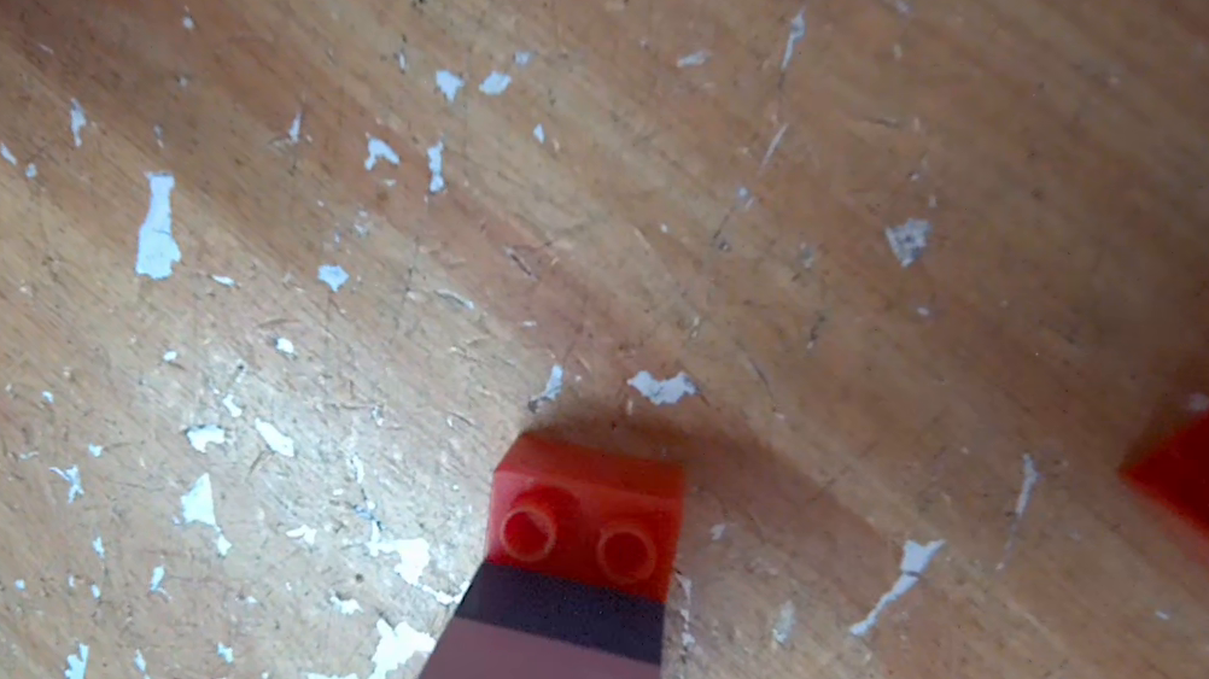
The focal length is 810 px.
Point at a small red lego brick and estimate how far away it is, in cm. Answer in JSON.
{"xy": [582, 507], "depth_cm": 13.3}
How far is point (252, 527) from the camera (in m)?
0.17
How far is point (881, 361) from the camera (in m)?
0.14
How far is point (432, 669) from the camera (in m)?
0.11
